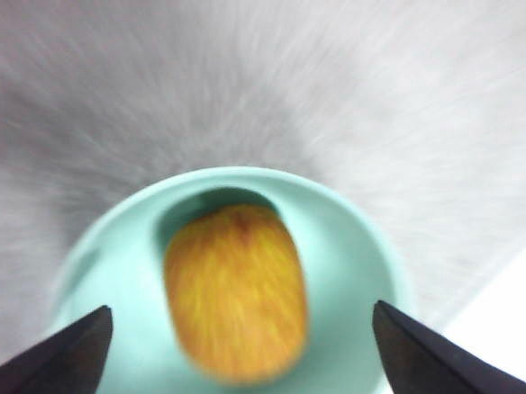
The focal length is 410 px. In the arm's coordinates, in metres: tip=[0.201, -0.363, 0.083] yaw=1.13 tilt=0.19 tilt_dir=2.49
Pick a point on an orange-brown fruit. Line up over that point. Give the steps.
Orange-brown fruit: pixel (237, 292)
Going straight down, the gripper lands at: (245, 291)
Gap right in the picture: about -0.003 m
Gap up in the picture: about -0.001 m
Picture right, in the arm's axes = (cos(yaw), sin(yaw)) = (cos(1.13), sin(1.13)) = (0.427, 0.904)
Picture up, in the arm's axes = (-sin(yaw), cos(yaw)) = (-0.904, 0.427)
Move = gap right * picture right + gap up * picture up = -0.003 * (0.427, 0.904) + (-0.001) * (-0.904, 0.427) = (0.000, -0.003) m
New position = tip + move = (0.201, -0.363) + (0.000, -0.003) = (0.201, -0.366) m
Length of the move = sqrt(0.000^2 + (-0.003)^2) = 0.003 m
Lined up to begin with (within 0.02 m)? 0.003 < 0.02, so yes
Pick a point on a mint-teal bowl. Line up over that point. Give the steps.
Mint-teal bowl: pixel (346, 345)
Going straight down, the gripper lands at: (245, 291)
Gap right in the picture: about 0.050 m
Gap up in the picture: about -0.045 m
Picture right, in the arm's axes = (cos(yaw), sin(yaw)) = (cos(1.13), sin(1.13)) = (0.427, 0.904)
Picture up, in the arm's axes = (-sin(yaw), cos(yaw)) = (-0.904, 0.427)
Move = gap right * picture right + gap up * picture up = 0.050 * (0.427, 0.904) + (-0.045) * (-0.904, 0.427) = (0.062, 0.026) m
New position = tip + move = (0.201, -0.363) + (0.062, 0.026) = (0.263, -0.337) m
Length of the move = sqrt(0.062^2 + 0.026^2) = 0.067 m
Lined up to begin with (within 0.02 m)? 0.067 >= 0.02, so no
